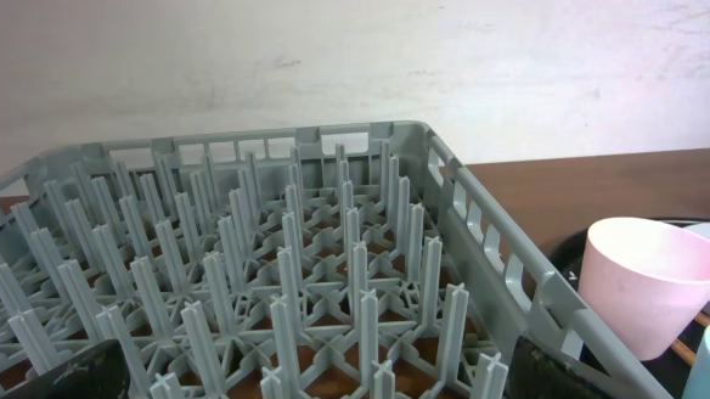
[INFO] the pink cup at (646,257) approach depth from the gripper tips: 18.1 cm
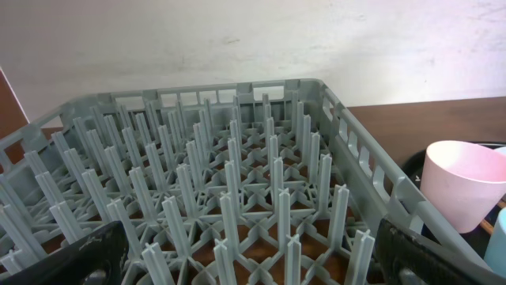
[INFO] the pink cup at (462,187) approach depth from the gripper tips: 13.2 cm
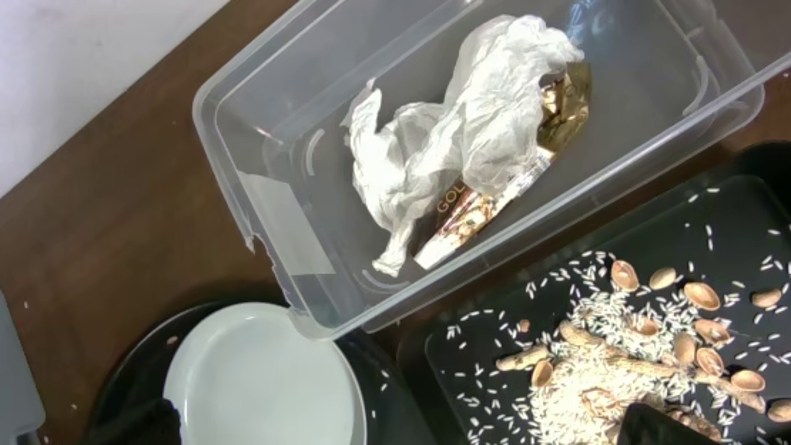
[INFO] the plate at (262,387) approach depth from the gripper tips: 23.2 cm
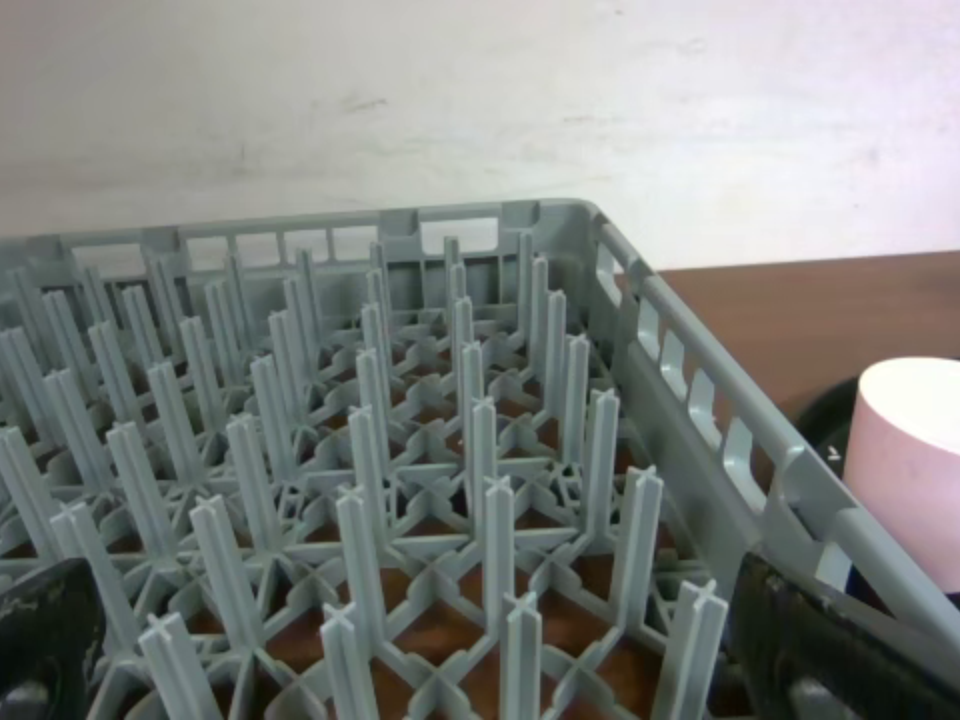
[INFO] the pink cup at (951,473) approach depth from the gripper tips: 13.2 cm
